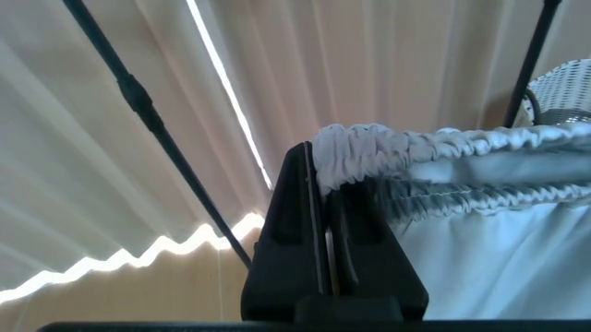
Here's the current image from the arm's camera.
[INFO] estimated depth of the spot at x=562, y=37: 92.0 cm
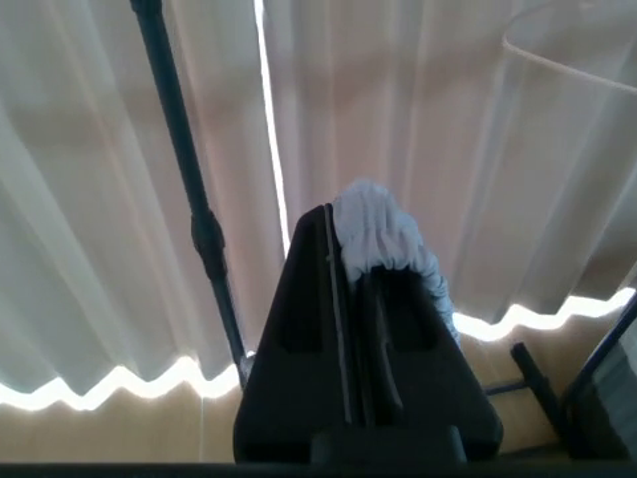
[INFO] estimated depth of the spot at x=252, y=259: 100.8 cm
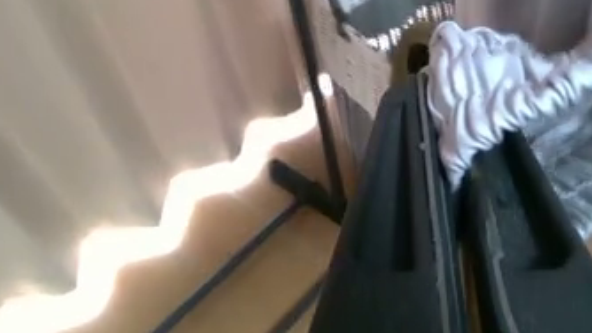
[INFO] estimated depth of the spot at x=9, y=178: 97.2 cm
